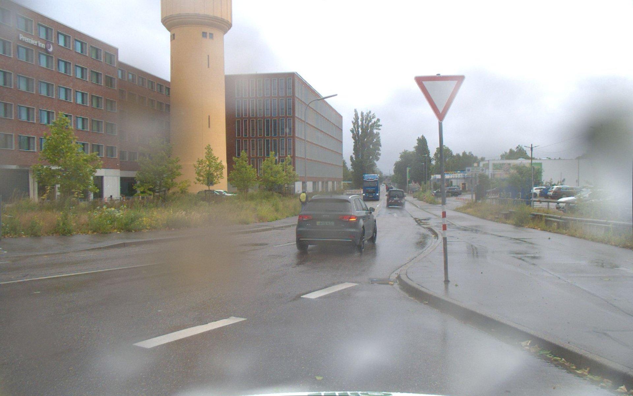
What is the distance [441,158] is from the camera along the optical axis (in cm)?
4421

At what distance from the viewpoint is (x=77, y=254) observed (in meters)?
13.0

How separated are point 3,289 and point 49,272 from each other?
23.3ft

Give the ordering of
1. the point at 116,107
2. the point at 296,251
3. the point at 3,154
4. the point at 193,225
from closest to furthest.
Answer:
1. the point at 296,251
2. the point at 193,225
3. the point at 3,154
4. the point at 116,107

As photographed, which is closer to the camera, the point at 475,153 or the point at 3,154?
the point at 475,153

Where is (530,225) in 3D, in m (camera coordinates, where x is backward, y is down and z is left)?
(-21.45, 1.18, -8.44)

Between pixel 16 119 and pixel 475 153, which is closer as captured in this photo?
pixel 475 153

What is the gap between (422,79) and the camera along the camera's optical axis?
28.6 feet

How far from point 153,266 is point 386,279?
472 centimetres

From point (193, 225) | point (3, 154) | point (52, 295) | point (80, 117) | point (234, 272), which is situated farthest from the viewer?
point (80, 117)

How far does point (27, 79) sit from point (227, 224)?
4558 cm

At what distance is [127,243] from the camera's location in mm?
15966

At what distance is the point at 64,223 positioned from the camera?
16.9 m

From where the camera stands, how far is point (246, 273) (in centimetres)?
965

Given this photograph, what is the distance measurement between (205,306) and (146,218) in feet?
43.6

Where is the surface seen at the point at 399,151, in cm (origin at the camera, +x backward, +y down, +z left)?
(-887, -68, -129)

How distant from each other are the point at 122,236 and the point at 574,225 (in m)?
15.2

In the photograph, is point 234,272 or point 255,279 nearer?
point 255,279

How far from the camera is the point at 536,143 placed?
27.8 feet

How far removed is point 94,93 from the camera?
6896cm

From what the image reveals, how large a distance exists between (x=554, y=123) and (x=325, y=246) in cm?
626

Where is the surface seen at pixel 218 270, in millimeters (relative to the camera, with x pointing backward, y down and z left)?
(-10015, 1353, 1940)

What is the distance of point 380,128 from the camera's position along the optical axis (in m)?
8.93
